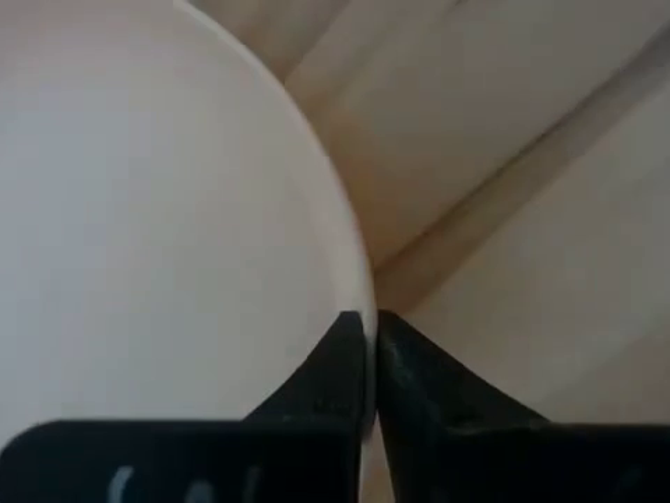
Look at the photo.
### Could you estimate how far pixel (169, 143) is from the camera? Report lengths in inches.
5.1 in

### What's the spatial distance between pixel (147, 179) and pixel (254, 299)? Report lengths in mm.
48 mm

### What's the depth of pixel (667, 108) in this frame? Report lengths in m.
0.098 m

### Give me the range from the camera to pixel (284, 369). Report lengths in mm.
128 mm

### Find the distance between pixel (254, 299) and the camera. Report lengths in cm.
13.0 cm

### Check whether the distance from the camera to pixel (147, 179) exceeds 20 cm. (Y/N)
N

